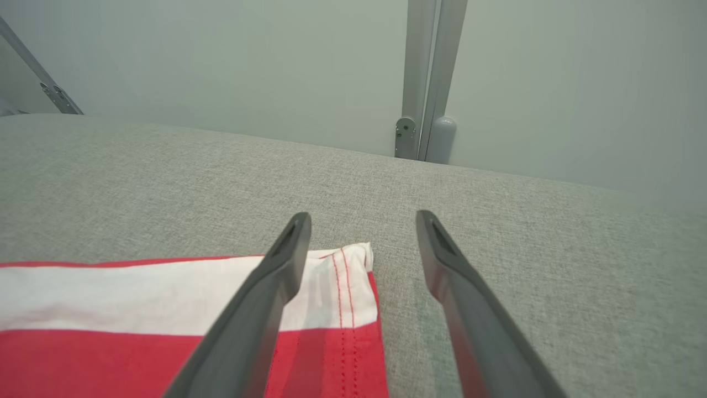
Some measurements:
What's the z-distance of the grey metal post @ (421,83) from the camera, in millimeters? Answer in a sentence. Relative to the camera, the grey metal post @ (421,83) sits at a depth of 431 mm.
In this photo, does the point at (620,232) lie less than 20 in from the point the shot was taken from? yes
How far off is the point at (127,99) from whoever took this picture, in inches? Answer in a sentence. From where the picture was taken, the point at (127,99) is about 26.4 in away.
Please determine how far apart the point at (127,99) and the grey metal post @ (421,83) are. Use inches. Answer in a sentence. From the point at (127,99) to the grey metal post @ (421,83) it is 28.4 in.
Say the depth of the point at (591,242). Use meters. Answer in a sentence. The distance between the lens and the point at (591,242) is 0.160 m.
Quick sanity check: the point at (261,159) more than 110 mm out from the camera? yes
